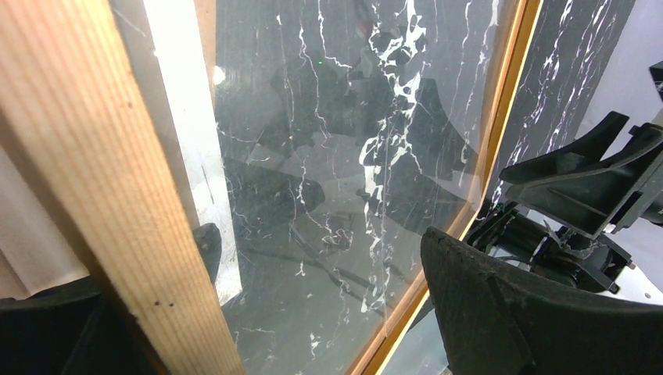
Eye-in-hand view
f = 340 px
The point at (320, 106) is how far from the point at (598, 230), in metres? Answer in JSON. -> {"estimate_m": 0.278}
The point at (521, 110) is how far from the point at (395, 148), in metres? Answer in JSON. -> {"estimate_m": 0.224}
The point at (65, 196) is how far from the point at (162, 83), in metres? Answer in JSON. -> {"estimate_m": 0.080}
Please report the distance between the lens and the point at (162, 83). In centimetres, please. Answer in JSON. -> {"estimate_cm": 12.7}
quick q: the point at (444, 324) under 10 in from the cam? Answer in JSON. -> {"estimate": true}
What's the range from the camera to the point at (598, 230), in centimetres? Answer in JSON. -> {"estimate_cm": 29.4}
